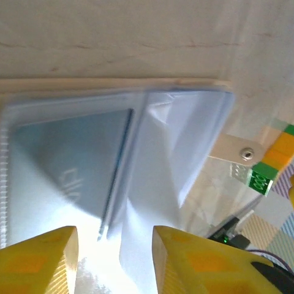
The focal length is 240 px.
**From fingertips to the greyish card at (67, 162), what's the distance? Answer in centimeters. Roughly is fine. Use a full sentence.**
Measured from the fingertips, the greyish card at (67, 162) is 4 cm away.

